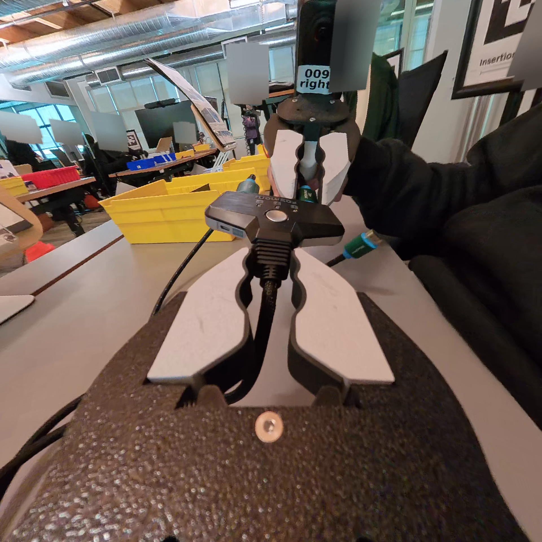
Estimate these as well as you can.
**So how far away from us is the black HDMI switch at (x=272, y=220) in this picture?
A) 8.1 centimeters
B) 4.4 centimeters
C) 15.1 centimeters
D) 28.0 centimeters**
C

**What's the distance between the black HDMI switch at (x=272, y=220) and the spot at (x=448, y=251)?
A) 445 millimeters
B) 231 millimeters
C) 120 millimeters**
B

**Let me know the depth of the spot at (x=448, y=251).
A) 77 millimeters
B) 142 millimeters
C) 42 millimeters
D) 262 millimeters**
D

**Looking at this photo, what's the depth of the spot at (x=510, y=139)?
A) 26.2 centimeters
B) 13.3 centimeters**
A

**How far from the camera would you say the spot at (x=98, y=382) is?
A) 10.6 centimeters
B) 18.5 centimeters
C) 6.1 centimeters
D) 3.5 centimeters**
C

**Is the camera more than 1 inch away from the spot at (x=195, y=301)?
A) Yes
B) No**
A

